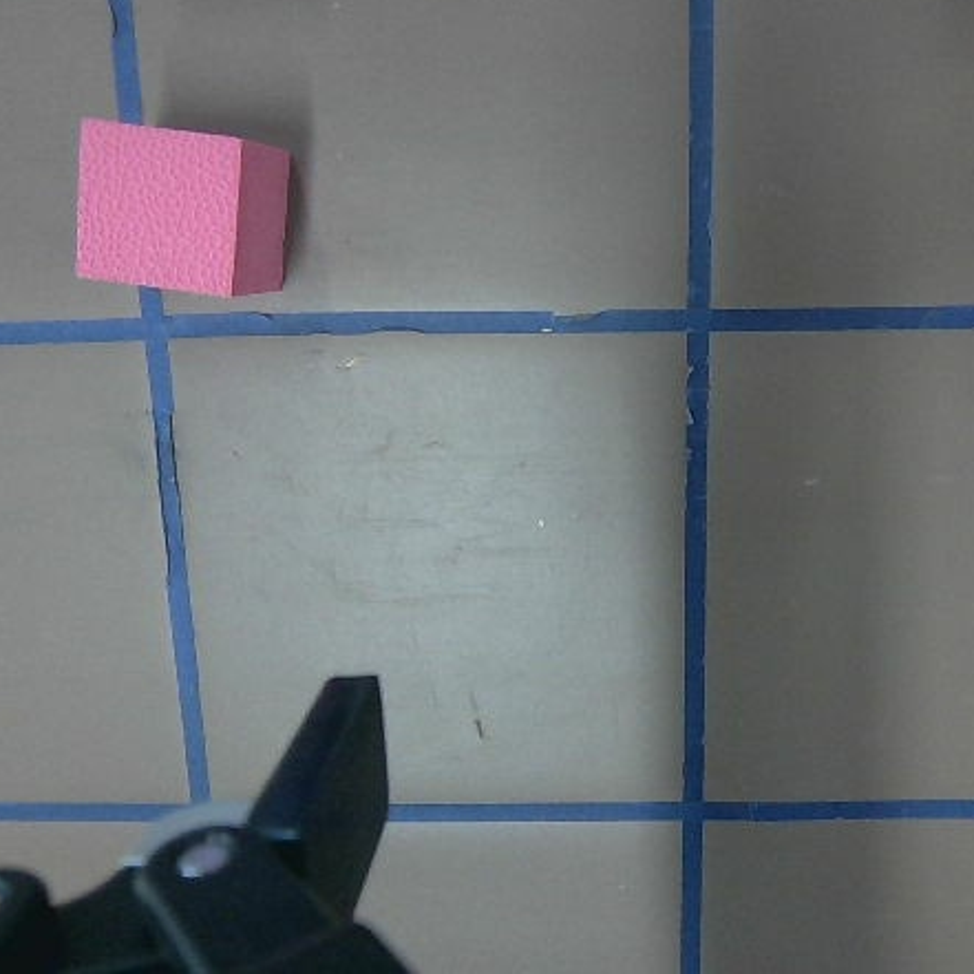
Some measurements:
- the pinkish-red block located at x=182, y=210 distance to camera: 0.385 metres
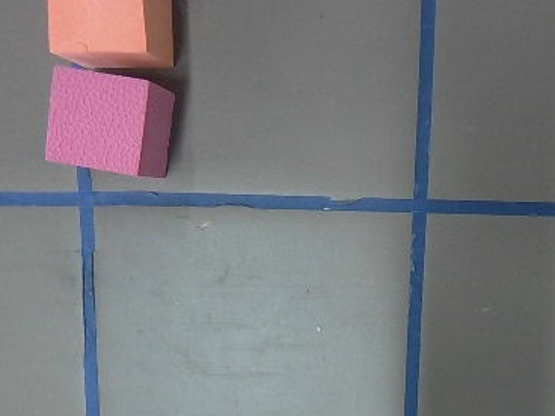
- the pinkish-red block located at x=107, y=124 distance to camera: 0.438 metres
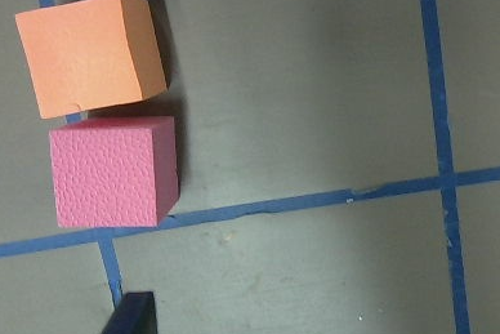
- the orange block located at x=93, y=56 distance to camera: 0.336 metres
